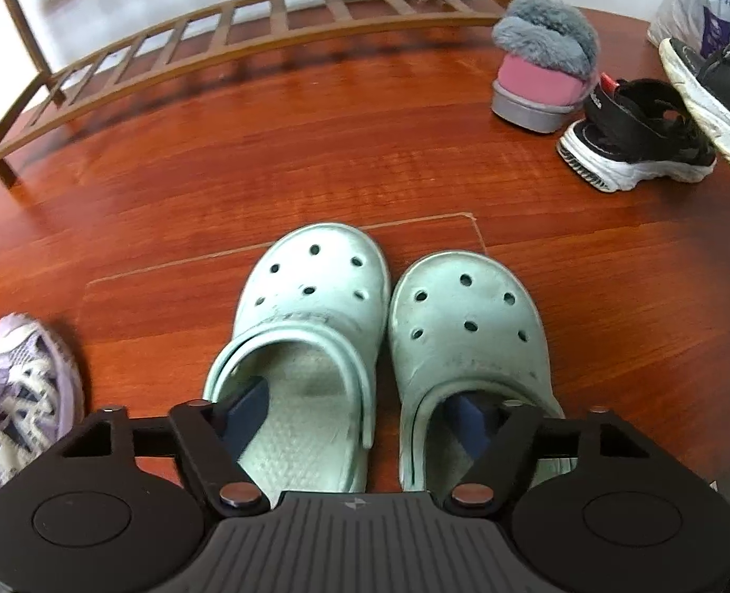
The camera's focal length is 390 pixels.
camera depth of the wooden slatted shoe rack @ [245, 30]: 472 millimeters
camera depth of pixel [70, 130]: 389 millimeters
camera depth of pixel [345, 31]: 331 millimeters
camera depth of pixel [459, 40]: 405 millimeters
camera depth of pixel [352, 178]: 283 millimeters
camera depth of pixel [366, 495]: 63 millimeters
